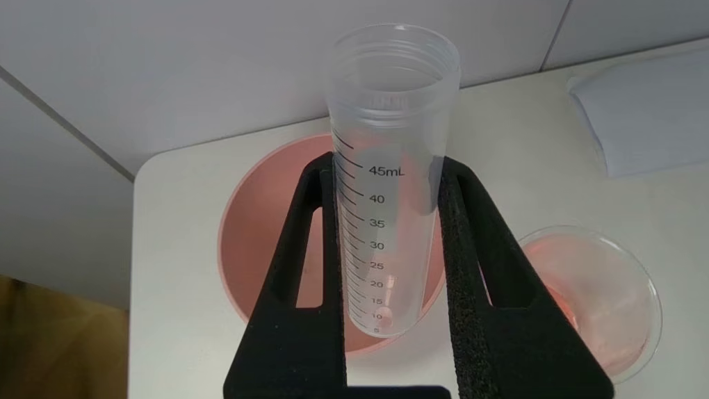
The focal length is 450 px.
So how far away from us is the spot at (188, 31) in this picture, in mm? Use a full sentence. As far as I can tell, the spot at (188, 31) is 287 mm from the camera.
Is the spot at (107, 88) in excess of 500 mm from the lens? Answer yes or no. No
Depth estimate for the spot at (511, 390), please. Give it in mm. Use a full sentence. Seen from the camera, the spot at (511, 390) lies at a depth of 65 mm.
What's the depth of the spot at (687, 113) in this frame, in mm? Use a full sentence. The spot at (687, 113) lies at roughly 376 mm from the camera.
